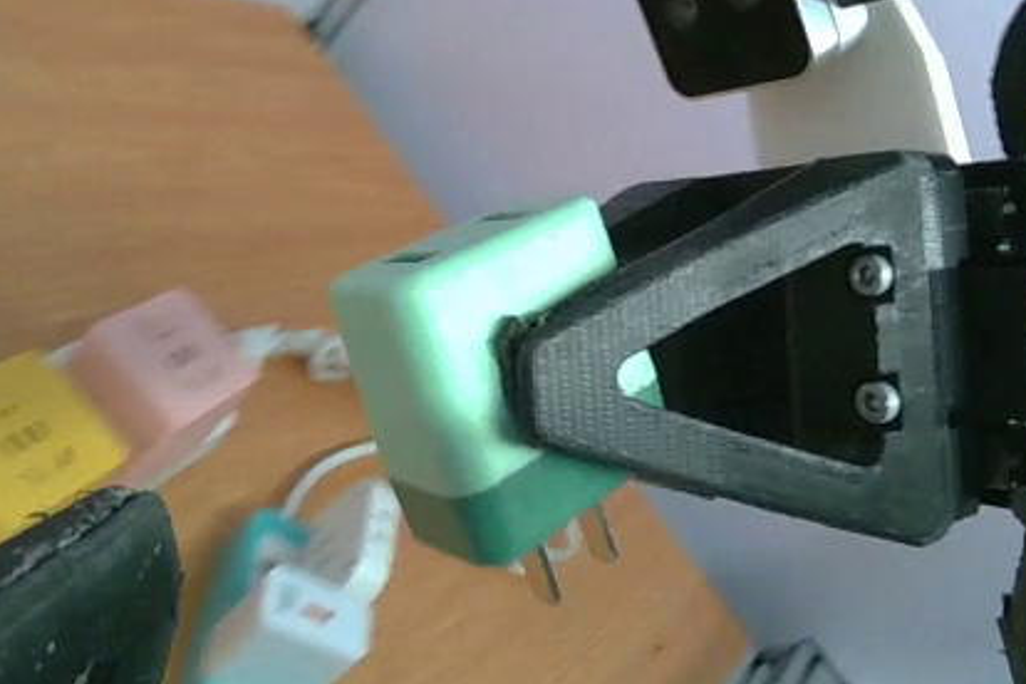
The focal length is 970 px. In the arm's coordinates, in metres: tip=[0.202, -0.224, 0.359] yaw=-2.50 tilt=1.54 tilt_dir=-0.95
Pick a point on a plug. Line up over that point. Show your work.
Plug: at (469, 372)
Where the gripper would land: below the picture
Error right in the picture ≈ -0.007 m
Error up in the picture ≈ 0.037 m
Picture right, in the arm's axes = (cos(yaw), sin(yaw)) = (cos(-2.50), sin(-2.50)) = (-0.801, -0.598)
Picture up, in the arm's axes = (-sin(yaw), cos(yaw)) = (0.598, -0.801)
Move = error right × picture right + error up × picture up = -0.007 × (-0.801, -0.598) + 0.037 × (0.598, -0.801) = (0.028, -0.025) m
New position = tip + move = (0.202, -0.224) + (0.028, -0.025) = (0.230, -0.249) m
Length of the move = √(0.028² + (-0.025)²) = 0.038 m
Already lined up (within 0.02 m)? 0.038 ≥ 0.02, so no
